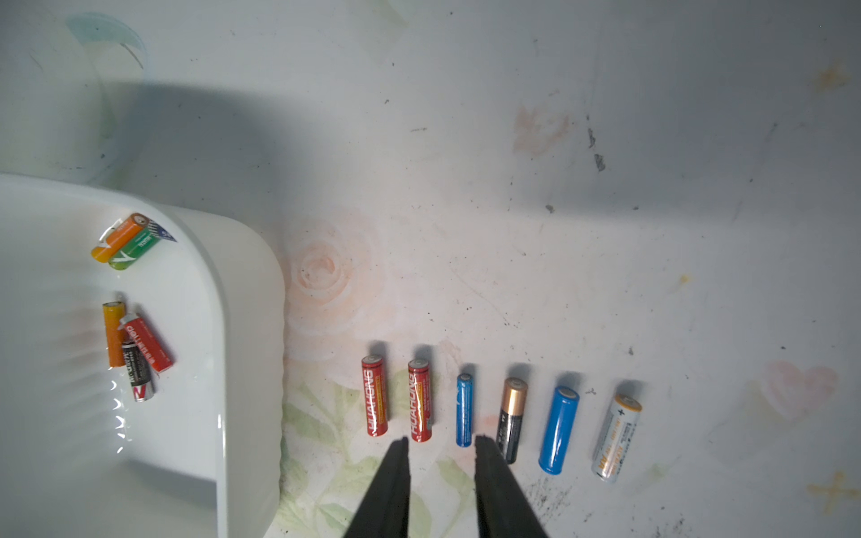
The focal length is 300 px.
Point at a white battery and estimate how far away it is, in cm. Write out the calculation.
Pixel: (620, 423)
Edge pixels: (601, 478), (629, 397)
Apparent size = √((629 - 601)² + (478 - 397)²) = 86 px
Real size ≈ 5.0 cm
Distance from the camera = focal length × real size / apparent size = 300 × 5.0 / 86 = 17.4 cm
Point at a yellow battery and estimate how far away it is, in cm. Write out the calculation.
Pixel: (115, 309)
Edge pixels: (113, 302), (119, 367)
Apparent size = √((119 - 113)² + (367 - 302)²) = 65 px
Real size ≈ 4.5 cm
Distance from the camera = focal length × real size / apparent size = 300 × 4.5 / 65 = 20.8 cm
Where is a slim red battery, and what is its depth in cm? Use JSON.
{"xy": [136, 327], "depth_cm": 20.8}
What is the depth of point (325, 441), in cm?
21.7
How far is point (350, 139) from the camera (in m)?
0.176
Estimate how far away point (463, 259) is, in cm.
18.0
